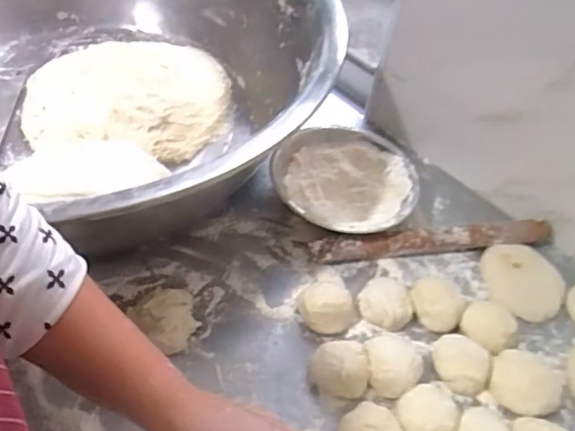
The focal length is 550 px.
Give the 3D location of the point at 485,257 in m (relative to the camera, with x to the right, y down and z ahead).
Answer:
(0.231, 0.049, 0.666)

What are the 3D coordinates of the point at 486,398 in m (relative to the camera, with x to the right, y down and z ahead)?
(0.192, 0.177, 0.559)

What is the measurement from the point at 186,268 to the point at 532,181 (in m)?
0.429

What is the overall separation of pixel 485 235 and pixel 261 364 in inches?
11.95

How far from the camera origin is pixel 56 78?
0.741 metres

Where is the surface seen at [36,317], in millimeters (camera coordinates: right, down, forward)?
(-154, 63, 327)

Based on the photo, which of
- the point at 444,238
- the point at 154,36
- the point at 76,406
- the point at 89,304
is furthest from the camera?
the point at 154,36

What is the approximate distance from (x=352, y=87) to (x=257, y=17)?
0.765ft

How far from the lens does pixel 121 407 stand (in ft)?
1.164

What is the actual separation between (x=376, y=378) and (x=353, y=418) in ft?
0.156

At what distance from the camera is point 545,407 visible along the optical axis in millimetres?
539

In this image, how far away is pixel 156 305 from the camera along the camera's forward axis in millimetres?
528

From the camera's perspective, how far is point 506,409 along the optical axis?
55.1 cm

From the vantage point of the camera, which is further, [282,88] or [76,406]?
[282,88]

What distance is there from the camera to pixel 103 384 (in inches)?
13.82

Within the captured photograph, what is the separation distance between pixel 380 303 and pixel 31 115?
1.671 feet

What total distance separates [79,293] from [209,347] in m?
0.223

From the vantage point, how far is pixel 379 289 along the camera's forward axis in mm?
597

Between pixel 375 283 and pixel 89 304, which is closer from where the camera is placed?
pixel 89 304

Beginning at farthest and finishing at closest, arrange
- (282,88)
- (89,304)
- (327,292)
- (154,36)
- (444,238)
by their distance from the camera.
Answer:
(154,36)
(282,88)
(444,238)
(327,292)
(89,304)

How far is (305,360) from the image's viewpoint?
56.0 cm

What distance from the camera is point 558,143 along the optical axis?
0.636 metres
